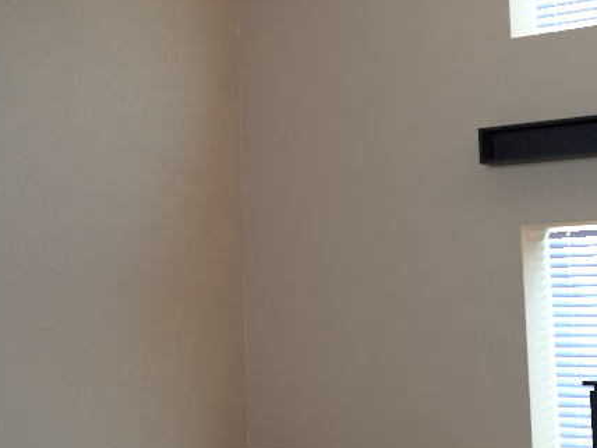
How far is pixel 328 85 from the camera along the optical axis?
822 cm

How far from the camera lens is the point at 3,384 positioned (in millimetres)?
6775

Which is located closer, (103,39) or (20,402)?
(20,402)

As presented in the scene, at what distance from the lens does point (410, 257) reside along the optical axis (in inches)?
308

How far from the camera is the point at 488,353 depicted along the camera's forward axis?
295 inches

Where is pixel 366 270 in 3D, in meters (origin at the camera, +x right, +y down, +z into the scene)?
(0.44, 0.29, 8.01)

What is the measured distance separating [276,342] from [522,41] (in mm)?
2609

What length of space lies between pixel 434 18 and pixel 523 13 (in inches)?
22.1

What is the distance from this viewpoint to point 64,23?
7.29 m

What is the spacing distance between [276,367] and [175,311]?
34.2 inches

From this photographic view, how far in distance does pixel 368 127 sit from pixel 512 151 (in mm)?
1057

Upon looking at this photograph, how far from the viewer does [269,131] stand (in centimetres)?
849

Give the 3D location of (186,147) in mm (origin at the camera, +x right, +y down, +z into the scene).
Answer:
(-739, -508, 8146)

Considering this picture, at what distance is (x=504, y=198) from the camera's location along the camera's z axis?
746 centimetres

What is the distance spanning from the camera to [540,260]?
759cm

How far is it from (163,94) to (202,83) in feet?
1.39

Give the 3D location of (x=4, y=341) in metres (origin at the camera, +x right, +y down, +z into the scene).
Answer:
(-1.59, 0.63, 6.80)

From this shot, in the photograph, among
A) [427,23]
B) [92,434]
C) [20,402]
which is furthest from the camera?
[427,23]

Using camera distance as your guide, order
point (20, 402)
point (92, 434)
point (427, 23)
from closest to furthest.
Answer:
point (20, 402) < point (92, 434) < point (427, 23)

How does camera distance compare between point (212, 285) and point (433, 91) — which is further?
point (212, 285)

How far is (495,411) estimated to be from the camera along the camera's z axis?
7447 mm

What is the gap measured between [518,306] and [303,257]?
5.21 ft

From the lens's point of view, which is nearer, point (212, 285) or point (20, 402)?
point (20, 402)
